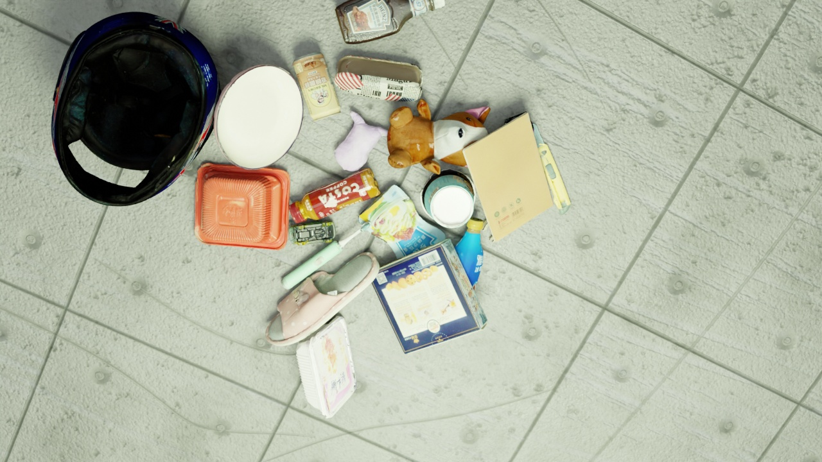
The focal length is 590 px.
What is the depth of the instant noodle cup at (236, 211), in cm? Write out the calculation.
Edge pixels: (195, 206), (288, 206)
Physical size ≈ 18.1 cm
Size in the image = 288 − 195 = 93 px
Distance from the camera = focal length × physical size / size in the image = 590 × 18.1 / 93 = 114.8 cm
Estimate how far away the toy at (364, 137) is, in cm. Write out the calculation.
Edge pixels: (369, 124), (343, 169)
Physical size ≈ 10.0 cm
Size in the image = √((369 − 343)² + (169 − 124)²) = 52 px
Distance from the camera = focal length × physical size / size in the image = 590 × 10.0 / 52 = 113.5 cm
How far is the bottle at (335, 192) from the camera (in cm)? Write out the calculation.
Edge pixels: (290, 214), (376, 180)
Physical size ≈ 17.8 cm
Size in the image = √((376 − 290)² + (214 − 180)²) = 92 px
Distance from the camera = focal length × physical size / size in the image = 590 × 17.8 / 92 = 114.2 cm
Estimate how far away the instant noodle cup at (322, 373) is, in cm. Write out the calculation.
Edge pixels: (317, 331), (332, 416)
Physical size ≈ 17.6 cm
Size in the image = √((332 − 317)² + (416 − 331)²) = 86 px
Distance from the camera = focal length × physical size / size in the image = 590 × 17.6 / 86 = 120.7 cm
